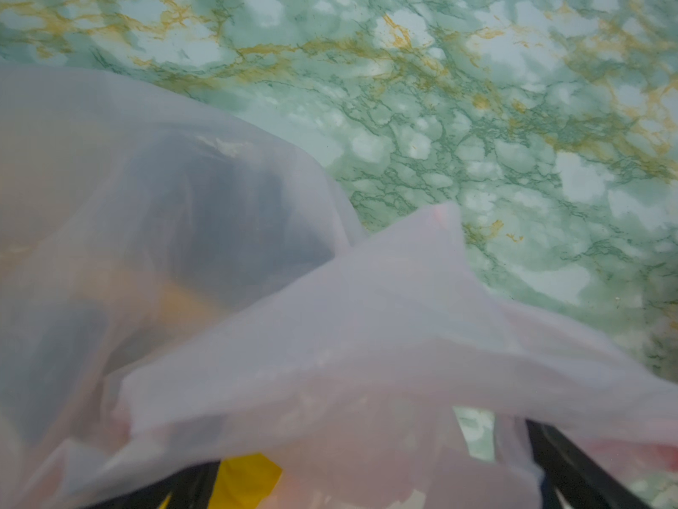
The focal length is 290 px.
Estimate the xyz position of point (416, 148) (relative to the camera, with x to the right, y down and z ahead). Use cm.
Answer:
(6.2, -7.9, 21.8)

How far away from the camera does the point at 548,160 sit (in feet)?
0.725

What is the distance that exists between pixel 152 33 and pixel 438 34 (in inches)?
8.97

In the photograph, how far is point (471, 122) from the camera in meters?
0.223

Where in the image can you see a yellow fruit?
(246,480)

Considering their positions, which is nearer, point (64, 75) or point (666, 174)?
point (64, 75)

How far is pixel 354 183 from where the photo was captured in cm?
21.2

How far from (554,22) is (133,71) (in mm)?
358

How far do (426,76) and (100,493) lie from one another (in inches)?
10.92

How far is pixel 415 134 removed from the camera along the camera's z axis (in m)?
0.220

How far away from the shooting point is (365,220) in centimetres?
20.8

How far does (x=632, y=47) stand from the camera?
0.243 metres

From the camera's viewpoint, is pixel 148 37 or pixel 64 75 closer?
pixel 64 75

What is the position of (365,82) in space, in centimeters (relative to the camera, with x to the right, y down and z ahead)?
(2.2, -13.1, 22.5)

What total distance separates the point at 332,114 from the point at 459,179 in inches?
4.33

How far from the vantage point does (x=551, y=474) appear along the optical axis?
7.0cm

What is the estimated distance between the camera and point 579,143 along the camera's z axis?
225mm
